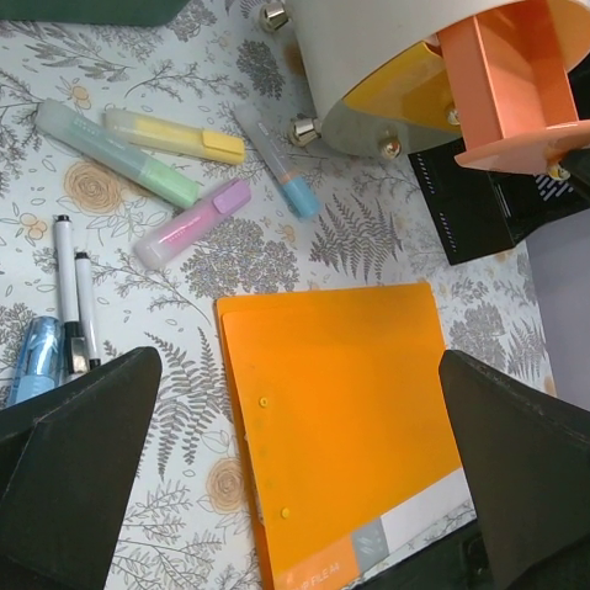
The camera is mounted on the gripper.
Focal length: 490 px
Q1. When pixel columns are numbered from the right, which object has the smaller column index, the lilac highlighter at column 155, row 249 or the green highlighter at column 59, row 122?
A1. The lilac highlighter

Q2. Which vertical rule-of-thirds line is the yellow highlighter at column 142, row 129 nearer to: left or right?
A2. Left

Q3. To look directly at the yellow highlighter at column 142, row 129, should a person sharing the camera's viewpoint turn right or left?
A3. Left

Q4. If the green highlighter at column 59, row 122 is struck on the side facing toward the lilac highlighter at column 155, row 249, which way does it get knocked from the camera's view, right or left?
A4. Left

